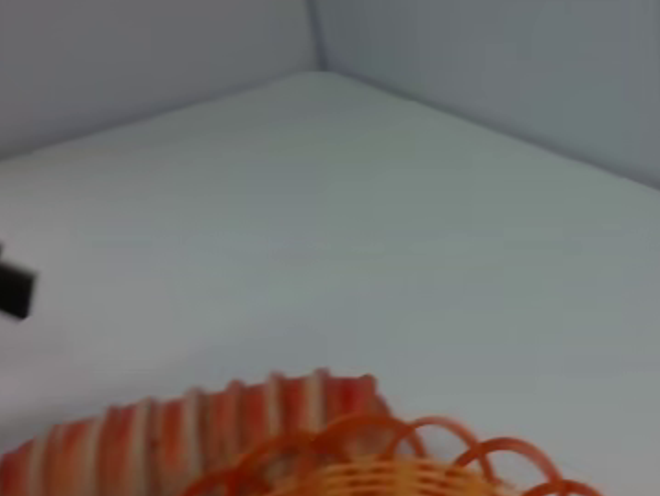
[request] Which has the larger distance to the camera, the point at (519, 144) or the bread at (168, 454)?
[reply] The point at (519, 144).
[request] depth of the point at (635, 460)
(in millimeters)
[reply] Approx. 411 mm.
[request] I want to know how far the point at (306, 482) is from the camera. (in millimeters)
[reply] Approx. 380 mm.
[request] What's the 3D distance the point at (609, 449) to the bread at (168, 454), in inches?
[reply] Approx. 6.4 in.
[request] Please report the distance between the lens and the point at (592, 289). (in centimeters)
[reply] Approx. 53.3 cm.
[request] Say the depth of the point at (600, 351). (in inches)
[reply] Approx. 19.0 in.
